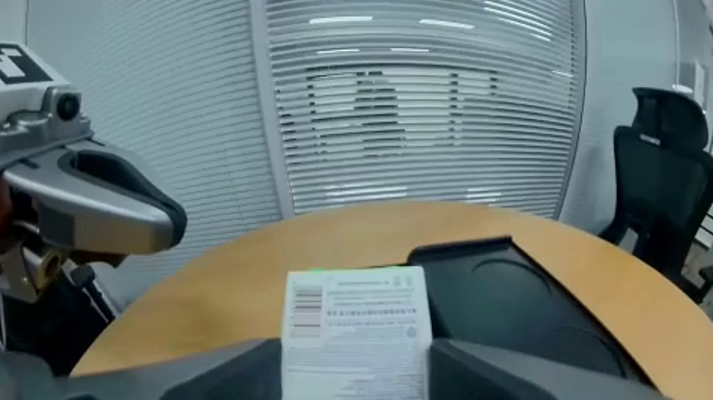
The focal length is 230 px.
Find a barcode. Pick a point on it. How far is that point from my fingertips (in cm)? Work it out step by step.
Where the fingertips would meet: at (335, 336), depth ≈ 10.7 cm
Barcode: at (306, 300), depth ≈ 10.8 cm
Forward = object depth - fingertip depth = 10.8 - 10.7 = 0.1 cm
Right of the fingertips ≈ -1.4 cm
Down from the fingertips ≈ -1.9 cm
Total distance = √(forward² + right² + down²) = √(0.1² + (-1.4)² + (-1.9)²) = 2.4 cm
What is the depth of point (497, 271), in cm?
22.7
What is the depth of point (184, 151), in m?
0.583
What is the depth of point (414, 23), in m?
0.474
